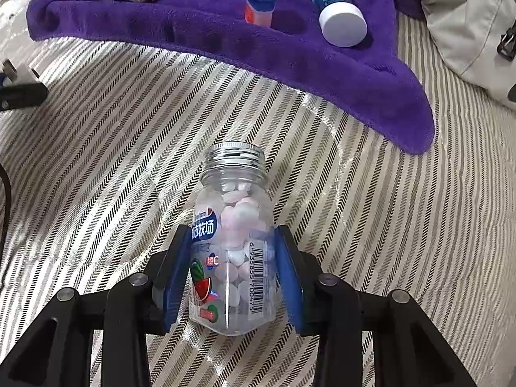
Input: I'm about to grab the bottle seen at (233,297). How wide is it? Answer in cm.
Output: 3.4
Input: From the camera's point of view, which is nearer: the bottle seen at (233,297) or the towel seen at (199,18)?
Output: bottle
